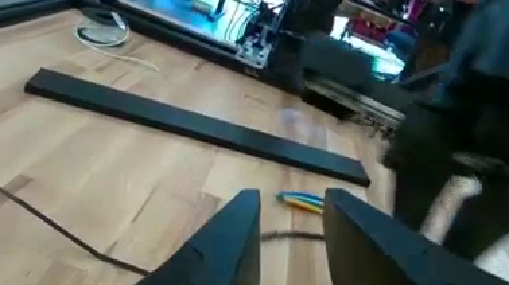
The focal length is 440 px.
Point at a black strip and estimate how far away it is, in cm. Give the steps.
Location: (50, 85)
Opposite edges: (31, 79), (366, 176)
Size in pixels = √((366 - 31)² + (176 - 79)²) = 349 px
Physical size ≈ 39.0 cm
Depth = focal length × physical size / size in pixels = 440 × 39.0 / 349 = 49.2 cm
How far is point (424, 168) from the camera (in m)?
0.178
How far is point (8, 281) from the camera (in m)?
0.246
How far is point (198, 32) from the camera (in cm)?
77.4
